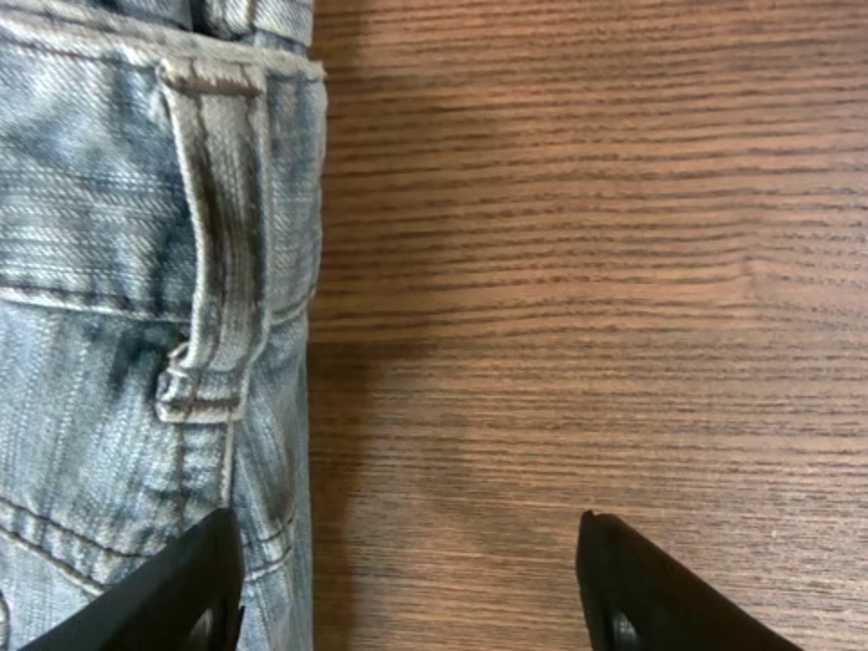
**Q: in the gripper's own frame, how should the end effector translate to align with the denim seen at x=60, y=396?
Options: right by 3.1in, up by 0.2in | left by 3.1in, up by 0.2in**
left by 3.1in, up by 0.2in

**How much more must the gripper move forward for its fingers to be level with the denim seen at x=60, y=396?
Options: 0.3in | 0.7in | 1.4in**
1.4in

